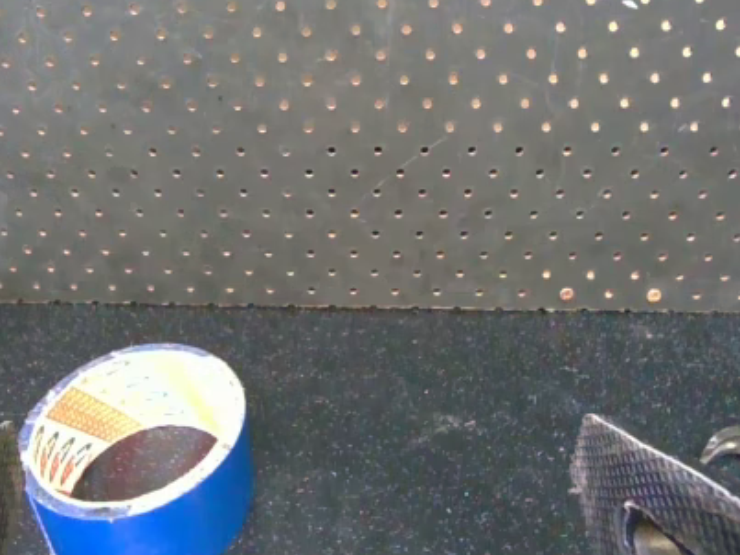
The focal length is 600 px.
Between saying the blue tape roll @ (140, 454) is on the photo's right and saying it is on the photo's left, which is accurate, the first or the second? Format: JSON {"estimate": "the second"}
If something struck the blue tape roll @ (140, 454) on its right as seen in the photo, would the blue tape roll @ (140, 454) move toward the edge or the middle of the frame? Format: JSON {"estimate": "the edge"}
